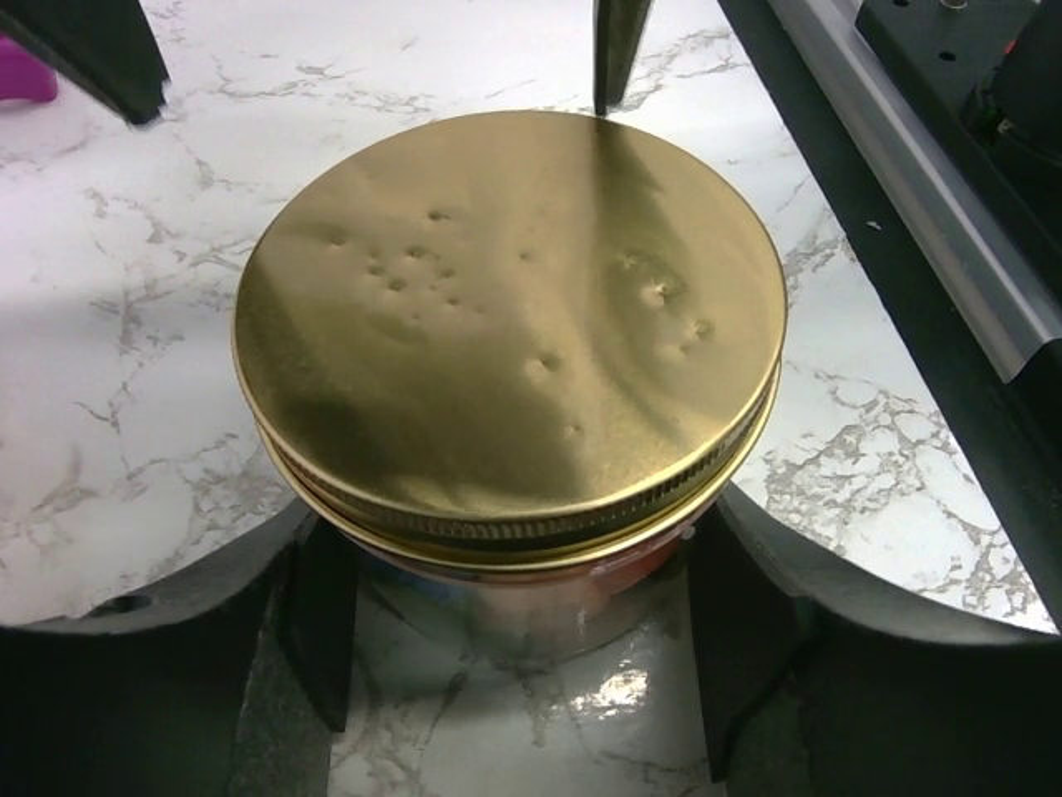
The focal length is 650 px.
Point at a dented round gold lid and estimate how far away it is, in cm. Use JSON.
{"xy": [506, 324], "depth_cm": 9.0}
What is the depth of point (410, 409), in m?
0.083
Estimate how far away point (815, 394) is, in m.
0.170
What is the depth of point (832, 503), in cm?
15.3
